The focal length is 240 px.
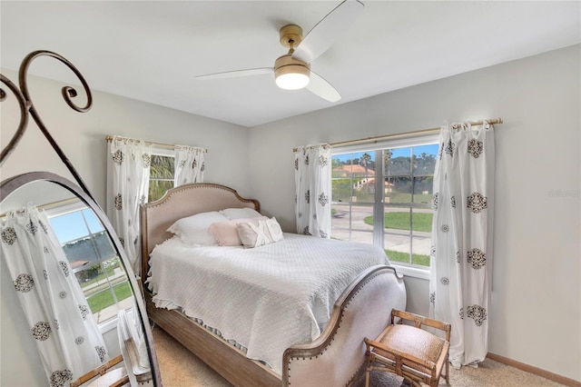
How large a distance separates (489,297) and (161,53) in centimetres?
318

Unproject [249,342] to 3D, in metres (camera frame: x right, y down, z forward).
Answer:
(-0.26, 0.94, 1.54)

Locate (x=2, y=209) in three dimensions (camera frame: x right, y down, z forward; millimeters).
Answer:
(-662, 37, 562)

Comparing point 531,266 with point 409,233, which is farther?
point 409,233

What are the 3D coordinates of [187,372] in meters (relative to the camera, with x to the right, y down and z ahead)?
(-0.80, 1.39, 1.89)

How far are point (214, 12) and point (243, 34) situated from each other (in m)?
0.23

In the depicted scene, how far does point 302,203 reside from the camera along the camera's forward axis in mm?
3152

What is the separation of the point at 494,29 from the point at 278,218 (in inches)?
114

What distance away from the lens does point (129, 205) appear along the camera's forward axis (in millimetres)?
2482

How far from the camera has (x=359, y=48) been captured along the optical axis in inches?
68.8

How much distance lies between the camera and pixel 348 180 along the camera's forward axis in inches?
118

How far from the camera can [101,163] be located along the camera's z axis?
244 centimetres

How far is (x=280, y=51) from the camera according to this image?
1769 mm

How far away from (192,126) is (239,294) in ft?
7.78

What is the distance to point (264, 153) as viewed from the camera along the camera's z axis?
3740 millimetres

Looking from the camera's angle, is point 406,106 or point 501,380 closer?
point 501,380

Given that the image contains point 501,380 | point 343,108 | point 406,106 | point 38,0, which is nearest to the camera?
point 38,0

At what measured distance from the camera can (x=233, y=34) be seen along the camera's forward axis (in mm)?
1568

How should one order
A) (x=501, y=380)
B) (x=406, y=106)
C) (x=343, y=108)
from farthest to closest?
(x=343, y=108) > (x=406, y=106) > (x=501, y=380)

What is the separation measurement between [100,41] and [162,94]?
95 cm

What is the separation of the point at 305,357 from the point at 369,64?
6.85 feet

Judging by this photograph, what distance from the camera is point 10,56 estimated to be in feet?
5.82

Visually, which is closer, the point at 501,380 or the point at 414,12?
the point at 414,12
